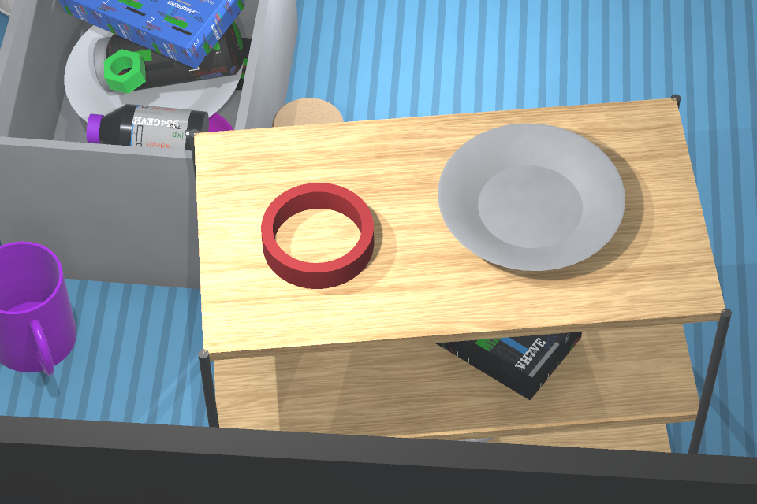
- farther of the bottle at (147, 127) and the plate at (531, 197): the bottle
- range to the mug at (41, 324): 6.4 feet
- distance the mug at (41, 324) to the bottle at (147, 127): 0.7 feet
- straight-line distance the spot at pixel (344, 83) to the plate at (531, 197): 1.9 feet
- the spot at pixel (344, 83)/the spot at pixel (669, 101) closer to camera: the spot at pixel (669, 101)
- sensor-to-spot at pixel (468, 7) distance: 7.6 feet
